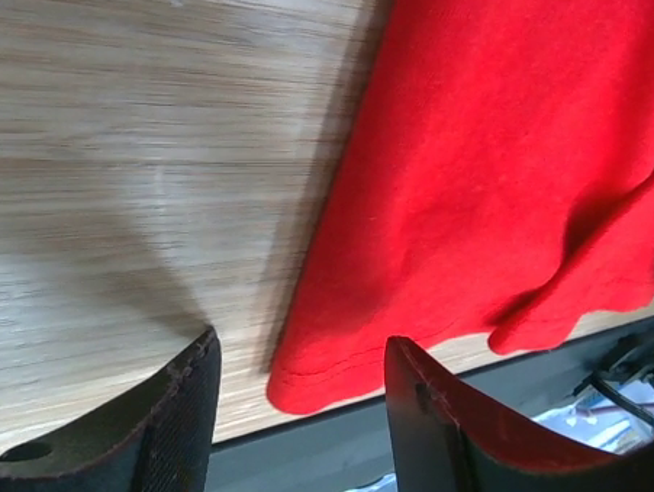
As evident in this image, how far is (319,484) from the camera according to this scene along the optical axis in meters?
0.288

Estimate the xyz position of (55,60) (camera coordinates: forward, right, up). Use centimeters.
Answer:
(7.7, -3.7, 2.5)

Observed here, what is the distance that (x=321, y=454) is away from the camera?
0.259 m

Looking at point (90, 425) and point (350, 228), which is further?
point (350, 228)

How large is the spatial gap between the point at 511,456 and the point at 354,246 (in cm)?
7.0

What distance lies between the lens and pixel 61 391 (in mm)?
134

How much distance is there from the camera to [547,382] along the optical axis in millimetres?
368

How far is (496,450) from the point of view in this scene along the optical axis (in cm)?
7.1

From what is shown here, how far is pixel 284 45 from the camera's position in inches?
3.64

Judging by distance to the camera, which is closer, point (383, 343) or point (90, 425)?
point (90, 425)

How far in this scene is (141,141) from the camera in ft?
0.305

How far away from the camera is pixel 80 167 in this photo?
91 millimetres

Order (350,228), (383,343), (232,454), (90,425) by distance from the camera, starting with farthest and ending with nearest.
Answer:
(232,454) → (383,343) → (350,228) → (90,425)

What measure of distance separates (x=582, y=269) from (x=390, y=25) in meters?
0.127

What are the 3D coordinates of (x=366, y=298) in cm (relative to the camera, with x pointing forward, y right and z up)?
(14.8, 1.0, -1.4)

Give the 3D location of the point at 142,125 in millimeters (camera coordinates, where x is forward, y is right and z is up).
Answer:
(91, -29, 19)

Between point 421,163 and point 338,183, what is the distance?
18mm

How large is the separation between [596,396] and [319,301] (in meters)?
0.384

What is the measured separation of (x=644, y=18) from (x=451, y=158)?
50mm

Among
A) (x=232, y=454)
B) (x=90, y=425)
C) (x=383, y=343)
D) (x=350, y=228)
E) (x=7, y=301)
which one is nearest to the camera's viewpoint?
(x=90, y=425)

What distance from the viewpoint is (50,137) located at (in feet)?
0.278

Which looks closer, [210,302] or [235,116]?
[235,116]

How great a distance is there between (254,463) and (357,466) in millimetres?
86
